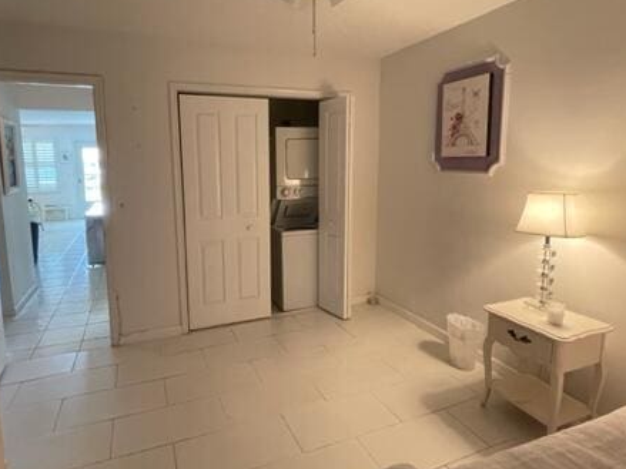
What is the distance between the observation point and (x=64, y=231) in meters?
7.64

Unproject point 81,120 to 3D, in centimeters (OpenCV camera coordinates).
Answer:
(-459, -227, 736)

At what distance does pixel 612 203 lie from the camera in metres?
2.09

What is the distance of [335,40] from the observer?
3.03 m

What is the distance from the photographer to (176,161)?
2990mm

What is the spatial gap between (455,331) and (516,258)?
620mm

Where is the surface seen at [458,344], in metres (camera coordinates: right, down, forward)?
(0.94, 0.71, 2.80)

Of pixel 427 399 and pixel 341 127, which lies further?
pixel 341 127

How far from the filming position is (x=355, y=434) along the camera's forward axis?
219 cm

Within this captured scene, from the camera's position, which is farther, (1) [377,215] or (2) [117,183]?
(1) [377,215]

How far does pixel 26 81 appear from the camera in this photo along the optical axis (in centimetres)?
251

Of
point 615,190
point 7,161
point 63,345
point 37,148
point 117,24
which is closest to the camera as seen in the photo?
point 615,190

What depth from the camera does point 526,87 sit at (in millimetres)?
2400

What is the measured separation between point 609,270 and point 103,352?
319cm

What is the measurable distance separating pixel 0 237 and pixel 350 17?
11.1 ft

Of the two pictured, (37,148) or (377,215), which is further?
(37,148)

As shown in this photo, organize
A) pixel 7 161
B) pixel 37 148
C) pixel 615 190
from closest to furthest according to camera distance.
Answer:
1. pixel 615 190
2. pixel 7 161
3. pixel 37 148

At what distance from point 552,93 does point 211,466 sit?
262 cm

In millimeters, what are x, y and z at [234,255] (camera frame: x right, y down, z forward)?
(-693, 174, 3408)

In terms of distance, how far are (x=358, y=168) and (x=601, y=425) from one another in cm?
262

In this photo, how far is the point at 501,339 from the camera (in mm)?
2284

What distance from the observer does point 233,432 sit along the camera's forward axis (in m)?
2.14

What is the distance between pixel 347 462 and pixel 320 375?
0.74m
